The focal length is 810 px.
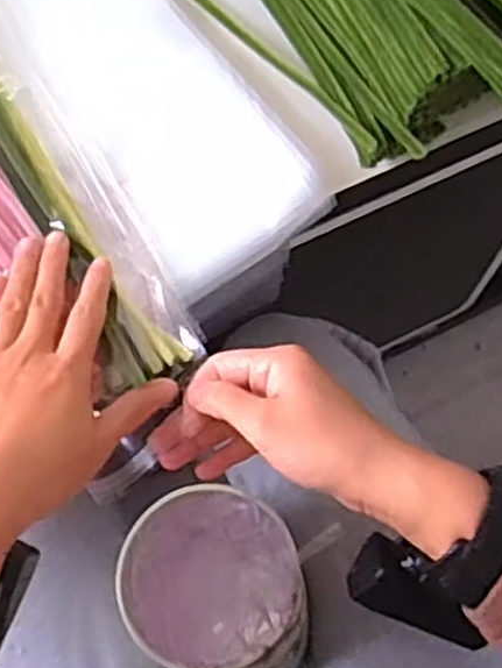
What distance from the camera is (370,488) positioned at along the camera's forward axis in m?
0.378

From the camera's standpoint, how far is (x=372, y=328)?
3.160 ft

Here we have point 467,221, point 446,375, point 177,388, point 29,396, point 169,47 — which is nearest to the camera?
point 29,396

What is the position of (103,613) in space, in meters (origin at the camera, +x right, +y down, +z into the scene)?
(-0.089, 0.168, 0.496)

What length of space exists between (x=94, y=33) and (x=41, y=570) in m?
0.344

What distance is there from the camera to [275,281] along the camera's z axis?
1.748 ft

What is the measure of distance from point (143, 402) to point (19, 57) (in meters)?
0.255

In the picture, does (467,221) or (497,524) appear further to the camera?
(467,221)

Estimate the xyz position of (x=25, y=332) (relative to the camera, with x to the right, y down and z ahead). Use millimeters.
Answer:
(-113, -1, 402)

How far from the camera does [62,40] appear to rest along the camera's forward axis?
0.516 m

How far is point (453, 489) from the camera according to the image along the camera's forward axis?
0.372 metres

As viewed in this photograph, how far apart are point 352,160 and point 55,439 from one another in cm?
23.9

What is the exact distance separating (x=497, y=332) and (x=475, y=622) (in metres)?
0.707

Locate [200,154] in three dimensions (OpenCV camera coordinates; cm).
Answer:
(-3.0, -10.9, 48.4)

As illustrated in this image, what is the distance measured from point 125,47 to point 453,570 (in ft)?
1.208

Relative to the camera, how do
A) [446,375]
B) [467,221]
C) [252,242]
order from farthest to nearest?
[446,375] → [467,221] → [252,242]

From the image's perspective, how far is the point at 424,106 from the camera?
478 millimetres

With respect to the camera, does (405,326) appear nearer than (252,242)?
No

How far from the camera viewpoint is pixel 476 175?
2.800ft

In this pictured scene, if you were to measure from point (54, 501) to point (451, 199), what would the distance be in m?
0.642

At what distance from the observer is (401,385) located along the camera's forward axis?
3.346 ft

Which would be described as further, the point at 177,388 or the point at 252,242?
the point at 252,242

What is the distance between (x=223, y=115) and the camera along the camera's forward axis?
49.4cm
